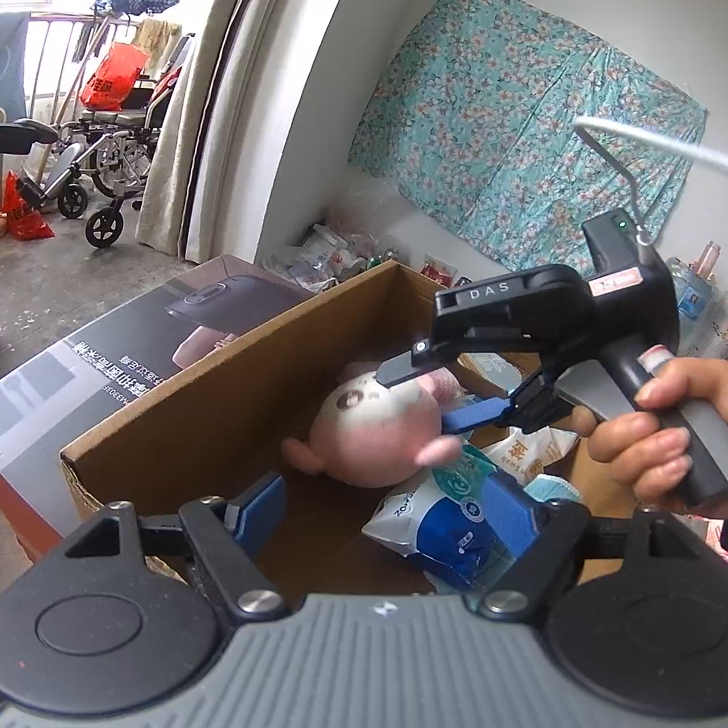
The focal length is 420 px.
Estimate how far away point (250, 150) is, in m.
1.299
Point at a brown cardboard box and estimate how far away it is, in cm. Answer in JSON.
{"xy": [256, 392], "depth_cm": 28.7}
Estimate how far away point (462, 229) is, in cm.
176.5
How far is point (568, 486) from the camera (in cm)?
32.1
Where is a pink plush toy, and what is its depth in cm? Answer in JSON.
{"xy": [372, 435], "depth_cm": 29.7}
